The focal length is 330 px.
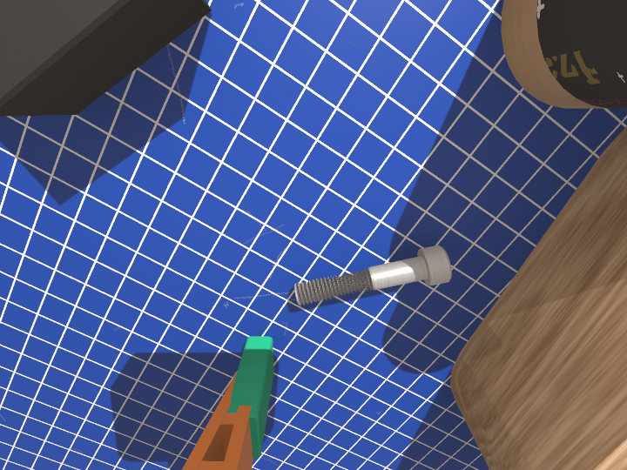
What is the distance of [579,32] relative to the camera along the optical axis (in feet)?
0.216

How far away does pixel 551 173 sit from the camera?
4.07 inches

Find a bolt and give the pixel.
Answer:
[380,276]

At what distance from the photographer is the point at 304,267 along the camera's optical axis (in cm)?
11.4

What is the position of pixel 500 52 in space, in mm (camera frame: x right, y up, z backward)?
(52, 51, -91)

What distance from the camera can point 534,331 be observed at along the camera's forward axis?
3.97 inches

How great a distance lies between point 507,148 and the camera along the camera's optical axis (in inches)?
3.95

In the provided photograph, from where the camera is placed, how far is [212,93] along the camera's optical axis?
0.307 ft

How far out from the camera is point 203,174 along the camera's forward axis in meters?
0.102

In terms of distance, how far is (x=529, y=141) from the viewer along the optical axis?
0.327 feet
